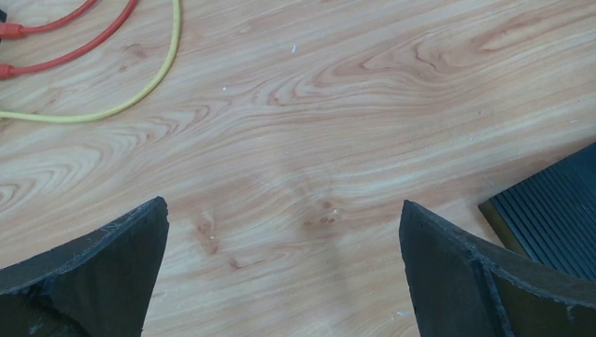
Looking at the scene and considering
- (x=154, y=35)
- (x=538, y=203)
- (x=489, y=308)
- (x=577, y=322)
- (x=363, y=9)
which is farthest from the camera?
(x=154, y=35)

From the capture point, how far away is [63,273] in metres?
0.080

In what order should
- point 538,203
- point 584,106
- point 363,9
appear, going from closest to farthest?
1. point 538,203
2. point 584,106
3. point 363,9

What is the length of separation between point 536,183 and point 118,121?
313 mm

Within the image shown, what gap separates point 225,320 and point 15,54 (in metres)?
0.330

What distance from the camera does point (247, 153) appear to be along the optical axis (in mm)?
308

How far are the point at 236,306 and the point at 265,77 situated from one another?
17.5 centimetres

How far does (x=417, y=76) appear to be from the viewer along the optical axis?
29.7cm

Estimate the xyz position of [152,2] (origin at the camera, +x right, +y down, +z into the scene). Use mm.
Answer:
(-134, -153, 364)

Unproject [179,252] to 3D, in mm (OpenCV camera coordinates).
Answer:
(-88, 62, 298)

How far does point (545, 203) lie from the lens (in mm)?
234

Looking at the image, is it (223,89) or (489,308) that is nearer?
(489,308)

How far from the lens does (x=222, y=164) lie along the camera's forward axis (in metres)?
0.310

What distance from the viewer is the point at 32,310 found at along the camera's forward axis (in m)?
0.068

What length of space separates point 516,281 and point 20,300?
0.091 meters

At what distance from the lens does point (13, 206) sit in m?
0.339

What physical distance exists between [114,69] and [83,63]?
0.035 metres

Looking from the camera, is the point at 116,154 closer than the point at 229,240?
No

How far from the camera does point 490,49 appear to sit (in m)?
0.290

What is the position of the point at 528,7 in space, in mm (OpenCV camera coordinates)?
(166, -117, 293)

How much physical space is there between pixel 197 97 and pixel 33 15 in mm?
215

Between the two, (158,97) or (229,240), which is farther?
(158,97)

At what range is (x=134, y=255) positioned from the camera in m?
0.116
